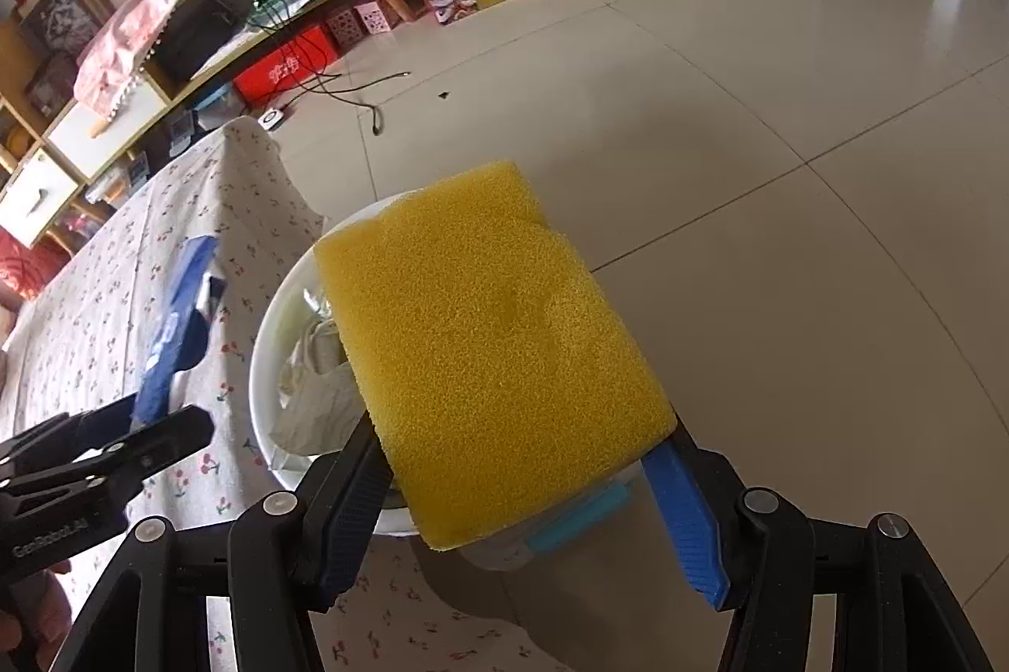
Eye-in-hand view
> What's the minimum gripper opening that fits around the yellow sponge at x=507, y=391?
58 millimetres
> i need the depth for the yellow sponge at x=507, y=391
98 millimetres
